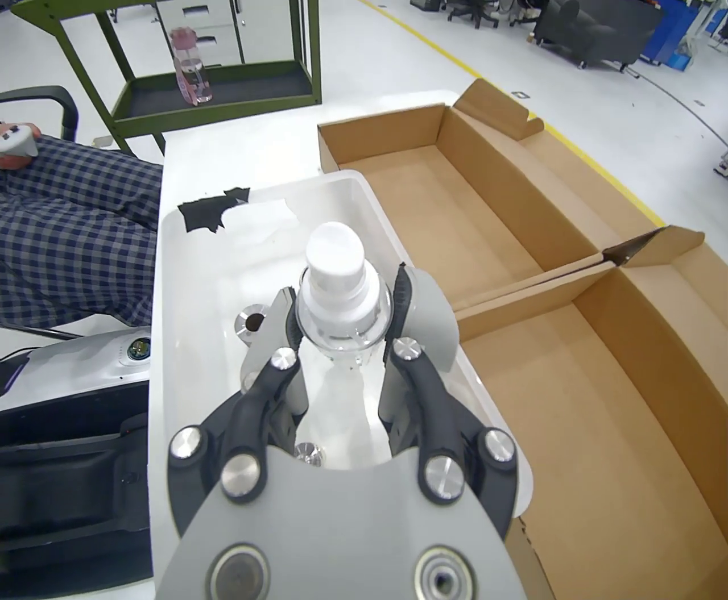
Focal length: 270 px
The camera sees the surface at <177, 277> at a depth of 24.3 centimeters.
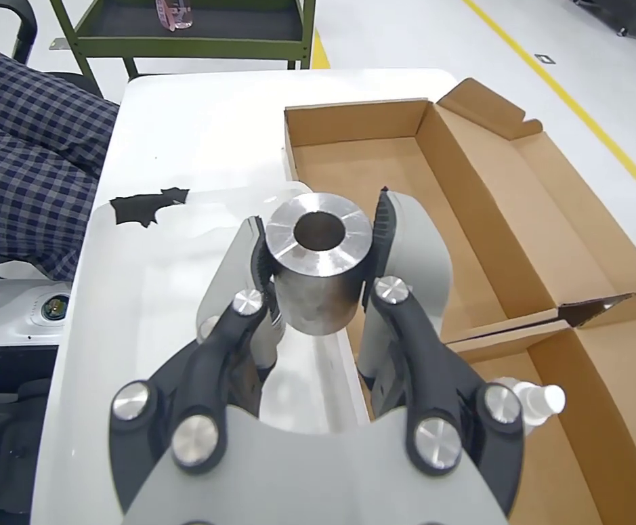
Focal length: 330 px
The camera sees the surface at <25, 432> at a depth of 55.6 centimeters.
